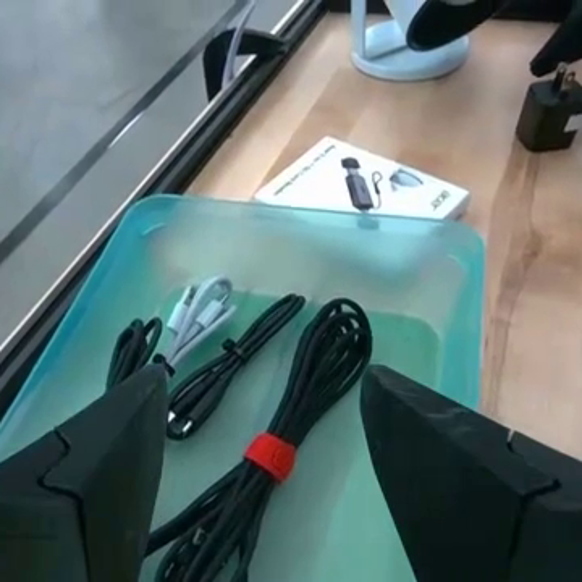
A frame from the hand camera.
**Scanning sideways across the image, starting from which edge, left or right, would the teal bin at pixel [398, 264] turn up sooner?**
right

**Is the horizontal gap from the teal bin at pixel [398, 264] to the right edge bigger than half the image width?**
no

